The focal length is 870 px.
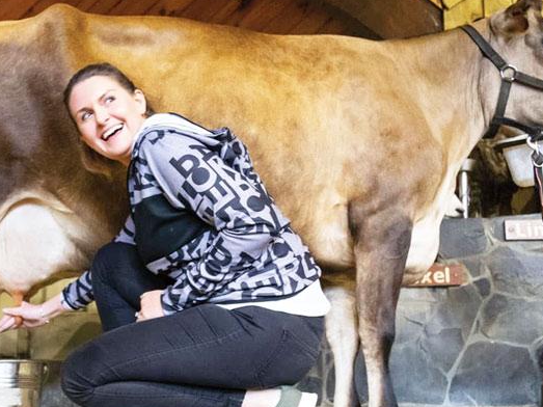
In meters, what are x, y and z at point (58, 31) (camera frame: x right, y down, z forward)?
(-0.69, -0.55, 2.82)

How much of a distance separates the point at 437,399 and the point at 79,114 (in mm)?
2757

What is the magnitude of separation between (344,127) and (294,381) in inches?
52.6

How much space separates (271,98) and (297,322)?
4.21 feet

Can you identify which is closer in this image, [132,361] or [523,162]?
[132,361]

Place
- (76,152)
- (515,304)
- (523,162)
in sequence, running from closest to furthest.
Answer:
1. (76,152)
2. (523,162)
3. (515,304)

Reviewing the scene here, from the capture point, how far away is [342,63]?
325 cm

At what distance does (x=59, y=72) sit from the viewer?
277 cm

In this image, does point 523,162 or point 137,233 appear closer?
point 137,233

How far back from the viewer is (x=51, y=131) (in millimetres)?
2755

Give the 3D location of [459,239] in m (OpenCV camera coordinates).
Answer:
(0.98, 0.19, 4.51)

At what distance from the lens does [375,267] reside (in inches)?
117

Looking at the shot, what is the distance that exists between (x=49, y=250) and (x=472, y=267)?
2340 mm

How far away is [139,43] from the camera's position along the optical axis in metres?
2.96

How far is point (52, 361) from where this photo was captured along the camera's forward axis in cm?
384

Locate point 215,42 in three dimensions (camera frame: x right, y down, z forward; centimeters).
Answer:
(-20, -57, 307)

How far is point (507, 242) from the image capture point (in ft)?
14.7

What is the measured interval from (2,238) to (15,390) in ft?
1.64

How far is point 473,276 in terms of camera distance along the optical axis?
4433 mm

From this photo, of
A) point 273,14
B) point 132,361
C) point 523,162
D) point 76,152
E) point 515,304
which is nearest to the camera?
point 132,361

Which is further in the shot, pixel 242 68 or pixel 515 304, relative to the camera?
pixel 515 304

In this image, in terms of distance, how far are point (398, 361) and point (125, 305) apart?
232 centimetres

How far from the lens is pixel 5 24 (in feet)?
9.51
